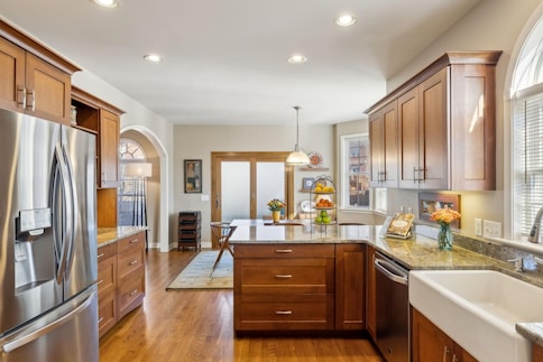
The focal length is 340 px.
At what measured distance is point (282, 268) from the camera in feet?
9.62

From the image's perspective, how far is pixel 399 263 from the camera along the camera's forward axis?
222 centimetres

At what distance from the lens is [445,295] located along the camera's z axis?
158cm

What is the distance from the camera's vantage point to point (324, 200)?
3568mm

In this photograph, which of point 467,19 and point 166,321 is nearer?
point 467,19

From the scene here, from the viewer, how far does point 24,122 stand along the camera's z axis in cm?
171

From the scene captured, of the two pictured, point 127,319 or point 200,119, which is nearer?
point 127,319

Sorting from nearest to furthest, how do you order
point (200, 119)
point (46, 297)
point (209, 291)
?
point (46, 297) < point (209, 291) < point (200, 119)

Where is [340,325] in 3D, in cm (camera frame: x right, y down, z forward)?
(59, 125, 292)

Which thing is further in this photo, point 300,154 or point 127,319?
point 300,154

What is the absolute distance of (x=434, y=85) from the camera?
7.95 feet

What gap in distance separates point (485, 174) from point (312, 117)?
14.7 feet

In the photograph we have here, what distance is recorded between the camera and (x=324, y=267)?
9.59 feet

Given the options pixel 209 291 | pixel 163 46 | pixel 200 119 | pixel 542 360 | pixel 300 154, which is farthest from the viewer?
pixel 200 119

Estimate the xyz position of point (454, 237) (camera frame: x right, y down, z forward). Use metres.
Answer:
(1.41, 0.43, 2.61)

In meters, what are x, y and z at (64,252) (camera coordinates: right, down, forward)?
(-1.17, 0.41, 1.95)

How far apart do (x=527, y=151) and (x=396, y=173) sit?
1.18 metres

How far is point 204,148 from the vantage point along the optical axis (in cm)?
735

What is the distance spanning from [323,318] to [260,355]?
0.61m

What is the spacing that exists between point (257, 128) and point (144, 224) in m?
3.12

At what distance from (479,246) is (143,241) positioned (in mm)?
3249

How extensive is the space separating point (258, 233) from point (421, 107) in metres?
1.84

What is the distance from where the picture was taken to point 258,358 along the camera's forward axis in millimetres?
2668
